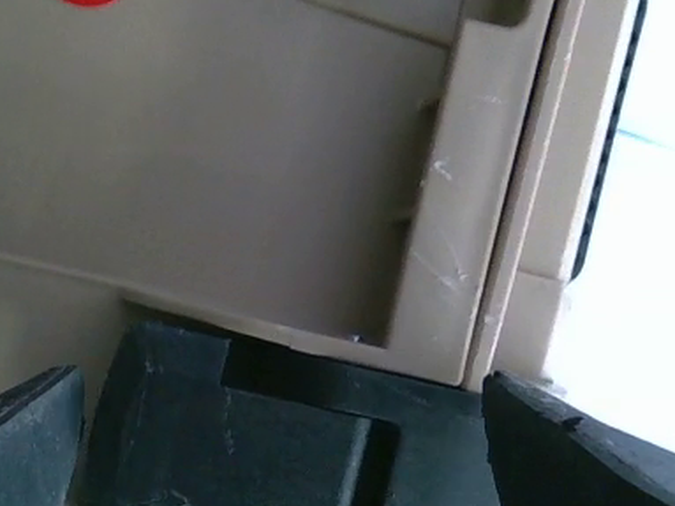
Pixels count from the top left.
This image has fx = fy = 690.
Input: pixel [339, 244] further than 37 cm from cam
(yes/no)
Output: no
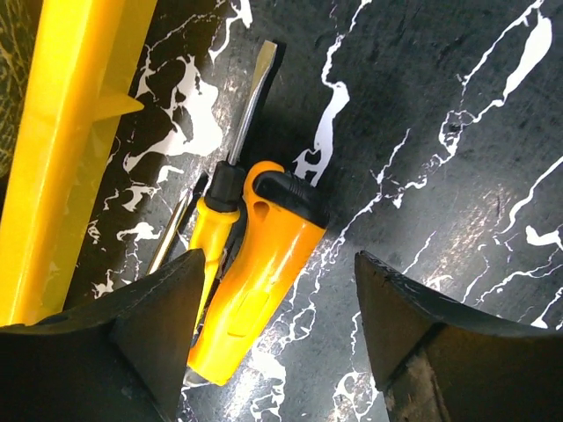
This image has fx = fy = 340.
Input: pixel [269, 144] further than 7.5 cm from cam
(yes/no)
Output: yes
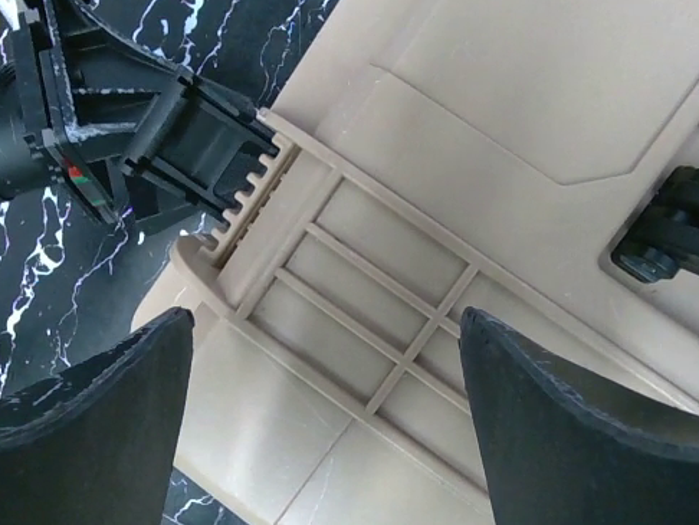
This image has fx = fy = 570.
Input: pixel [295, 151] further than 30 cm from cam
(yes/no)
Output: no
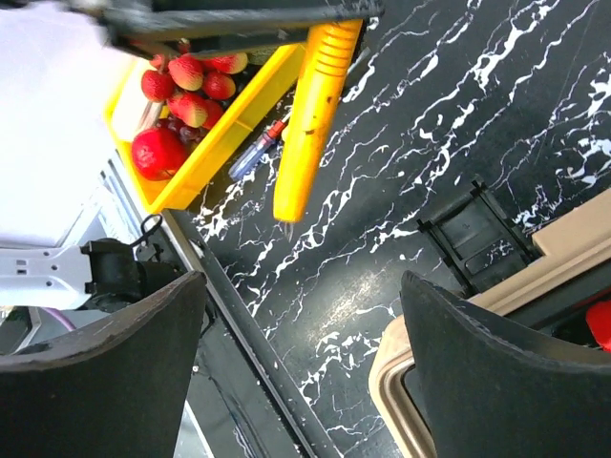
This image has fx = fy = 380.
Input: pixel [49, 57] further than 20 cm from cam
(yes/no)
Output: yes
